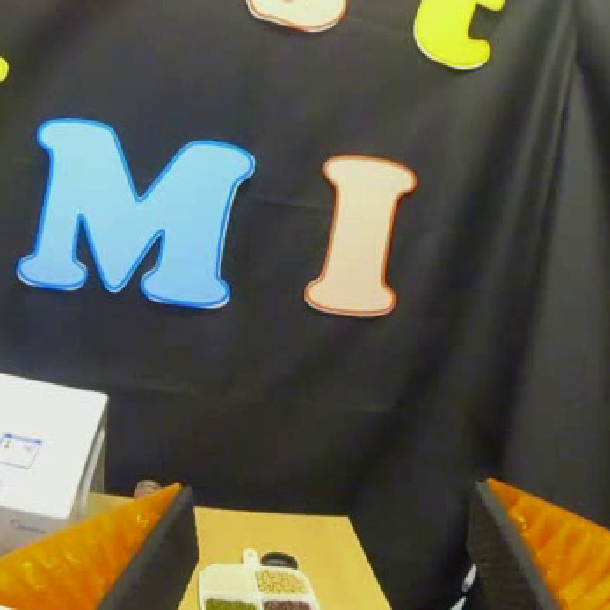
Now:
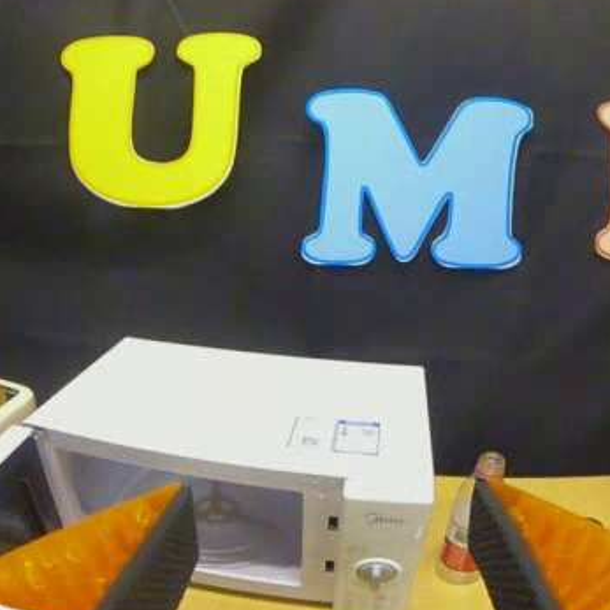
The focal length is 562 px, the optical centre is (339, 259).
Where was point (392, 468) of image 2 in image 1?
[41, 482]
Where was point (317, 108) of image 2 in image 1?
[47, 134]
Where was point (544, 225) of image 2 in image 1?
[255, 271]
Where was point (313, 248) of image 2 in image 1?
[28, 269]
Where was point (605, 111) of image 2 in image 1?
[331, 165]
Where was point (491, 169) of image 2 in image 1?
[206, 211]
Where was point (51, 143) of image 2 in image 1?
out of view
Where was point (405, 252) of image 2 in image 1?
[114, 282]
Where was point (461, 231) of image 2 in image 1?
[170, 268]
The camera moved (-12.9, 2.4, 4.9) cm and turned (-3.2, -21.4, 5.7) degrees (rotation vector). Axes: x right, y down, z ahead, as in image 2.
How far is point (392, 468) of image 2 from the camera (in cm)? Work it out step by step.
In image 1: (41, 482)
Lens distortion: too large to triangulate
Depth ≈ 46.8 cm
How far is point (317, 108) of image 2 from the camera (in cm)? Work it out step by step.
In image 1: (47, 134)
Lens distortion: too large to triangulate
Depth ≈ 80.4 cm
